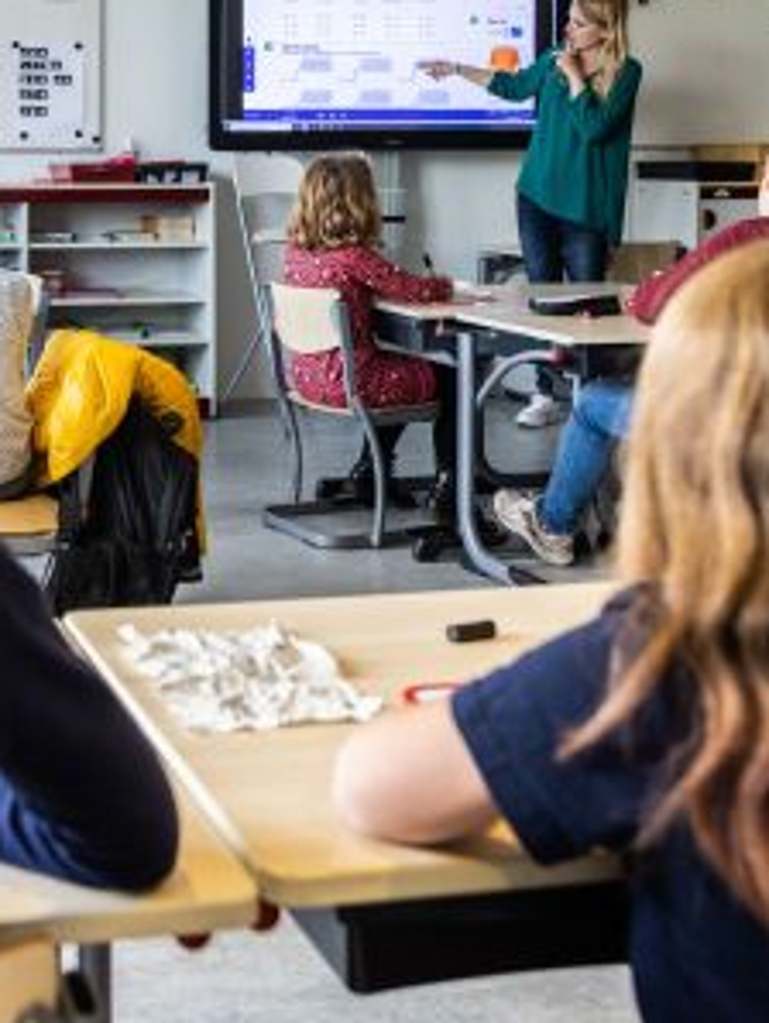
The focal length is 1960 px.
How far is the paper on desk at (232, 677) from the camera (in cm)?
158.7
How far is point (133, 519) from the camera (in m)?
3.62
